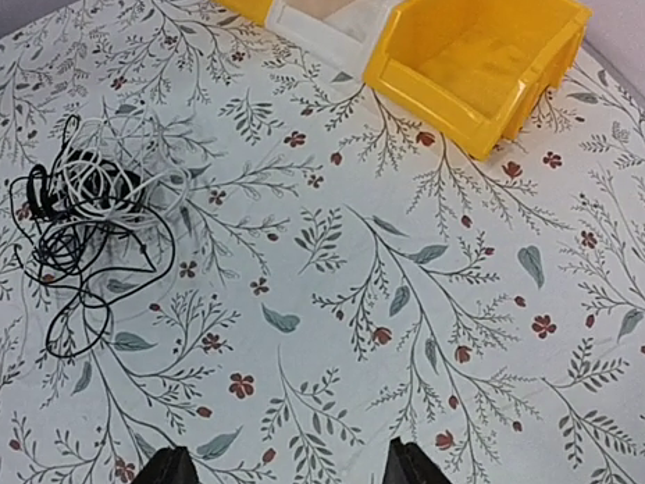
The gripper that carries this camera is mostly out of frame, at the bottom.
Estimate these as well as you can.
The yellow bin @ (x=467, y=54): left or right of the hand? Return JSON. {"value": "right"}
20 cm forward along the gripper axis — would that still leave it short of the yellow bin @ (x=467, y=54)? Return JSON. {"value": true}
